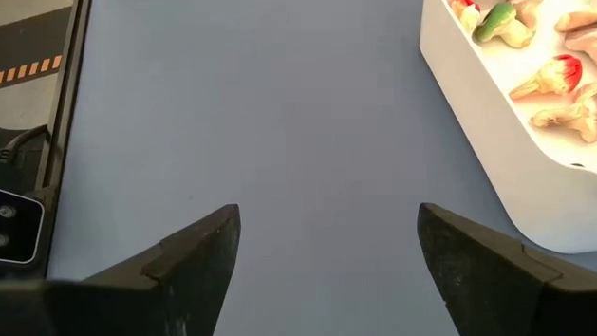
[request] Need depth of the surface at [386, 72] from the camera. In metres, please. Answer in a sentence.
[reply] In this image, the depth of the surface at [386, 72] is roughly 0.229 metres.
[request] I want to know how far the surface at [222, 23] is from the camera. In metres, please. Answer in a sentence.
[reply] In this image, the depth of the surface at [222, 23] is roughly 0.286 metres.
[request] Estimate how far the surface at [357, 312] lies from the surface at [246, 144] in the physical scene. In metres, please. Answer in a sentence.
[reply] The actual distance between the surface at [246, 144] and the surface at [357, 312] is close to 0.131 metres.
[request] From this vantage point, how far off is the surface at [24, 45]? In metres, please. Answer in a sentence.
[reply] The surface at [24, 45] appears at a camera distance of 0.322 metres.
